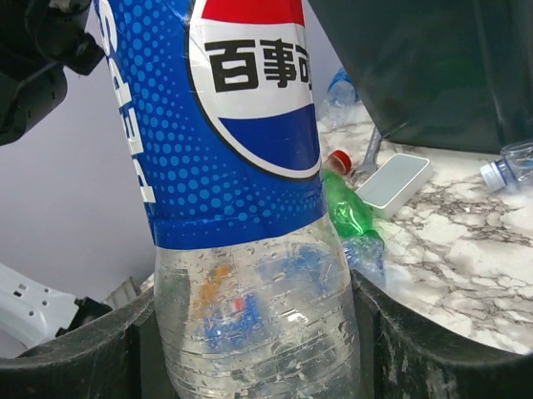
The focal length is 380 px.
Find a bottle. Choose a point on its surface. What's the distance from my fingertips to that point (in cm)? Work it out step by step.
Where the fingertips would meet: at (270, 280), depth ≈ 14.9 cm
Bottle: at (257, 319), depth ≈ 9.0 cm
Forward = object depth - fingertip depth = 9.0 - 14.9 = -5.9 cm
Right of the fingertips ≈ -0.1 cm
Down from the fingertips ≈ 0.2 cm
Straight-line distance = √(forward² + right² + down²) = √((-5.9)² + (-0.1)² + 0.2²) = 5.9 cm
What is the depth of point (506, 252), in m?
0.385
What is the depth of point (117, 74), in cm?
8.0
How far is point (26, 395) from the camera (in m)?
0.055
